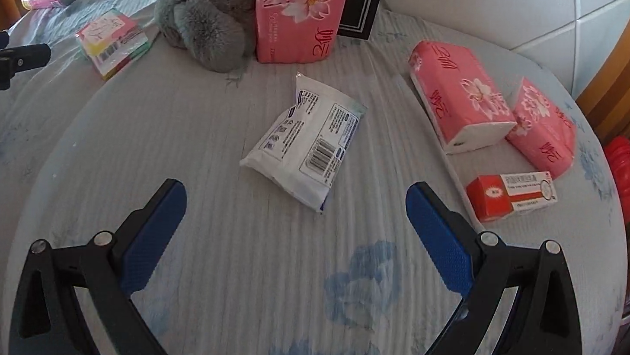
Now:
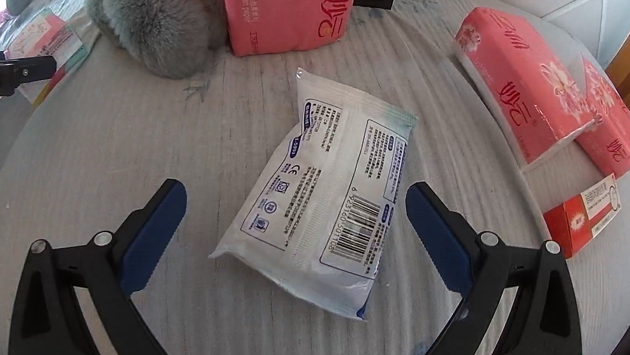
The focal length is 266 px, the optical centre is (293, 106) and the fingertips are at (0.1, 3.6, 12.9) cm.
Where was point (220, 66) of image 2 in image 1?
[250, 67]
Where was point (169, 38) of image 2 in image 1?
[220, 46]
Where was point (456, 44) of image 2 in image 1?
[408, 65]
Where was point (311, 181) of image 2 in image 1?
[298, 127]
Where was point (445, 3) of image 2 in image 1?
[414, 35]
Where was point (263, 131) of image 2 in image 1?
[274, 106]
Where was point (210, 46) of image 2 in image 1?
[244, 54]
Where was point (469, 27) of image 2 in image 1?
[416, 54]
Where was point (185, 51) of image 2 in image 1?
[229, 55]
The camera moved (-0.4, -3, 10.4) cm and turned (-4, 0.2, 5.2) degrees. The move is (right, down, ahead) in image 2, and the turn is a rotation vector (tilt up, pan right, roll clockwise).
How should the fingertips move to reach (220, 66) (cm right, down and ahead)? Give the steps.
Match in image 1: (250, 67)
Lens distortion: small
With the camera's turn undone = (250, 67) rotated by (4, -0.2, -5.2) degrees = (244, 52)
Parallax in x = 244 − 220 = 24 px
Pixels from centre = 244 − 293 = -49 px
Depth = (focal length × move right − pixels from centre × move ahead) / parallax = (266 × (-0.4) − (-49) × 10.4) / 24 = (-106.4 − (-509.6)) / 24 = 403.2 / 24 = 16.8 cm
Right of the camera ≈ -4.8 cm
Down from the camera ≈ -2.6 cm
From the fingertips = (right, down, depth) − fingertips = (-4.8, -2.6, 16.8) − (0.1, 3.6, 12.9) = (-4.9, -6.2, 3.9) cm
Would closing now pinch that exact spot? no
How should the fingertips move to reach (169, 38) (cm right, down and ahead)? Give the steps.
Match in image 1: (220, 46)
Lens distortion: too large to triangulate
Estimated depth ≈ 14.9 cm
Right of the camera ≈ -7.8 cm
Down from the camera ≈ -4.3 cm
From the fingertips = (right, down, depth) − fingertips = (-7.8, -4.3, 14.9) − (0.1, 3.6, 12.9) = (-7.9, -7.9, 2.0) cm
Would closing now pinch that exact spot? no
